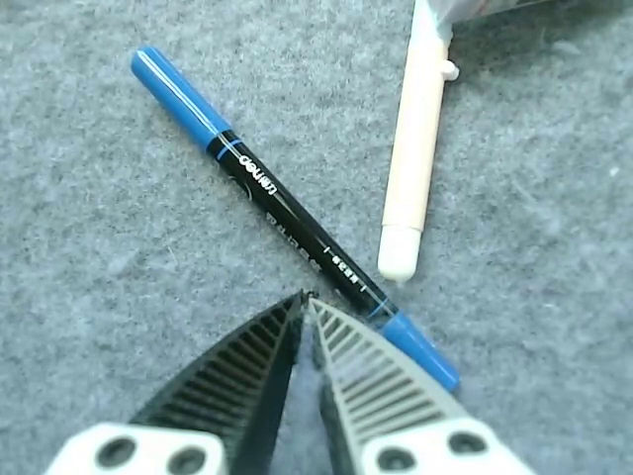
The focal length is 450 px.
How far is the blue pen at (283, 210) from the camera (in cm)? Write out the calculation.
Physical span: about 14.2 cm
Edge pixels: (137, 51), (449, 390)
Apparent span = sqrt((449 - 137)^2 + (390 - 51)^2) = 461 px
Distance from the camera = focal length * physical span / apparent span = 450 * 14.2 / 461 = 13.9 cm
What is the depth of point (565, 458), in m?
0.123
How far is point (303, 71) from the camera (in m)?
0.150
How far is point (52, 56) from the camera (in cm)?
16.4
